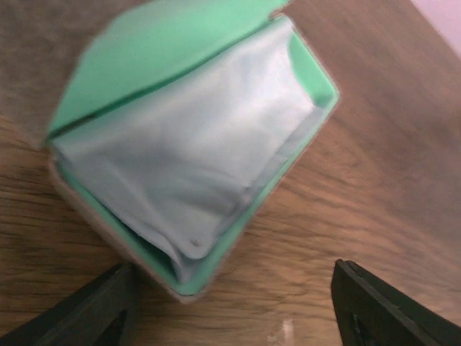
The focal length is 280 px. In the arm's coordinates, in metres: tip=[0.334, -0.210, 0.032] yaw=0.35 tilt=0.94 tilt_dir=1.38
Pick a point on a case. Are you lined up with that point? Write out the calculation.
Case: pixel (155, 270)
Spot straight below the gripper: (218, 277)
Offset right in the picture ≈ -0.025 m
Offset up in the picture ≈ 0.003 m
Picture right, in the arm's axes = (cos(yaw), sin(yaw)) = (cos(0.35), sin(0.35)) = (0.939, 0.343)
Picture up, in the arm's axes = (-sin(yaw), cos(yaw)) = (-0.343, 0.939)
Move = offset right × picture right + offset up × picture up = -0.025 × (0.939, 0.343) + 0.003 × (-0.343, 0.939) = (-0.025, -0.006) m
New position = tip + move = (0.334, -0.210) + (-0.025, -0.006) = (0.309, -0.216) m
Distance to move = √((-0.025)² + (-0.006)²) = 0.026 m
Lined up (within 0.02 m)? 0.026 ≥ 0.02, so no
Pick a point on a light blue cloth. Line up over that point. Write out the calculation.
Light blue cloth: pixel (186, 151)
Spot straight below the gripper: (218, 277)
Offset right in the picture ≈ -0.014 m
Offset up in the picture ≈ 0.048 m
Picture right, in the arm's axes = (cos(yaw), sin(yaw)) = (cos(0.35), sin(0.35)) = (0.939, 0.343)
Picture up, in the arm's axes = (-sin(yaw), cos(yaw)) = (-0.343, 0.939)
Move = offset right × picture right + offset up × picture up = -0.014 × (0.939, 0.343) + 0.048 × (-0.343, 0.939) = (-0.030, 0.040) m
New position = tip + move = (0.334, -0.210) + (-0.030, 0.040) = (0.304, -0.170) m
Distance to move = √((-0.030)² + 0.040²) = 0.050 m
Lined up before moving (within 0.02 m)? 0.050 ≥ 0.02, so no
